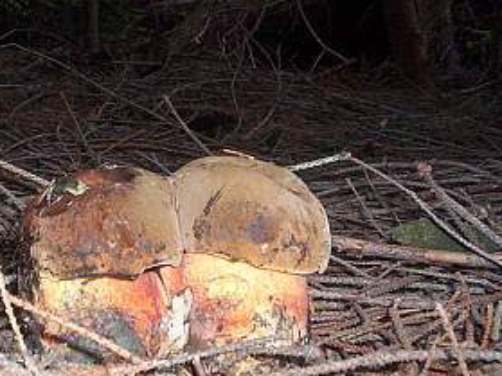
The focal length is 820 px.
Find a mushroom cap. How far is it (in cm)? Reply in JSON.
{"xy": [103, 223], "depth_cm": 44.0}
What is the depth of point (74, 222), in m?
0.443
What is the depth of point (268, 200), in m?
0.459
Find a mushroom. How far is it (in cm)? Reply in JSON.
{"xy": [245, 250], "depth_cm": 45.2}
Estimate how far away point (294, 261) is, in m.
0.462
